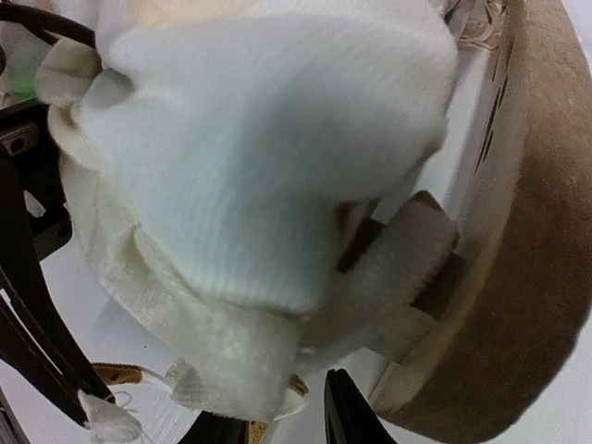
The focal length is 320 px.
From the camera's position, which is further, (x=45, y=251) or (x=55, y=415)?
(x=55, y=415)

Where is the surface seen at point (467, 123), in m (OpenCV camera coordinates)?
(0.154, -0.086, 0.236)

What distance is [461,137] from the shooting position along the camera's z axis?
22.8 centimetres

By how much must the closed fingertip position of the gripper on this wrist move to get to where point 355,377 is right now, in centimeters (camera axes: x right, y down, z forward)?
(3.5, 2.8, 5.5)

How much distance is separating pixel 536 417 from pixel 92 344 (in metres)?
0.28

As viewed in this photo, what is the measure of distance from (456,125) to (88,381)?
0.946 feet

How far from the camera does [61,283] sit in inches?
8.62

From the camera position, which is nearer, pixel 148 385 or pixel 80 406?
pixel 80 406

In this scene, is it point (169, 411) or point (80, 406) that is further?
point (169, 411)

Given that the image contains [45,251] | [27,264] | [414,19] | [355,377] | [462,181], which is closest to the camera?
[414,19]

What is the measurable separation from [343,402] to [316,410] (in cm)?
8.5

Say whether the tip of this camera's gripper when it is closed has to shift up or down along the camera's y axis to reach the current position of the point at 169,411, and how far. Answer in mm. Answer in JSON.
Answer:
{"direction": "down", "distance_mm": 57}

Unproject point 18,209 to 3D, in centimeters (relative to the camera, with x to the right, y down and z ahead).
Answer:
(-8.0, -0.4, 7.0)

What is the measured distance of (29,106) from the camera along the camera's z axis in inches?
3.33

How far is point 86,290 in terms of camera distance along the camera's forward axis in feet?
0.69

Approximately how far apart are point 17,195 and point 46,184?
1.79 inches

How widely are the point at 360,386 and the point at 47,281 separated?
26.5 centimetres

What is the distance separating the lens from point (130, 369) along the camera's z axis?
11.0 cm

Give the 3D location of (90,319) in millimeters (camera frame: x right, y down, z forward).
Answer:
(-147, 71, 195)

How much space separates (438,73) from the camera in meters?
0.04

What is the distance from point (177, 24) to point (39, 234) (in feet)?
0.36

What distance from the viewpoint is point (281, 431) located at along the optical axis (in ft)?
0.46

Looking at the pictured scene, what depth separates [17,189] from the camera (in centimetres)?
7.2

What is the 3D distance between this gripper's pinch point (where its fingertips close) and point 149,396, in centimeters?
11.9

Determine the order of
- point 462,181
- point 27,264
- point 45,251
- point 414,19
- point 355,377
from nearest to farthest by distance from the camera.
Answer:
point 414,19 < point 27,264 < point 45,251 < point 355,377 < point 462,181

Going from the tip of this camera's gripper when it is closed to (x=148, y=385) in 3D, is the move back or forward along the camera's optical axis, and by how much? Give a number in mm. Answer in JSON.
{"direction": "forward", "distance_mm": 70}

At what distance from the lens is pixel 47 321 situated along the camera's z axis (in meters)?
0.07
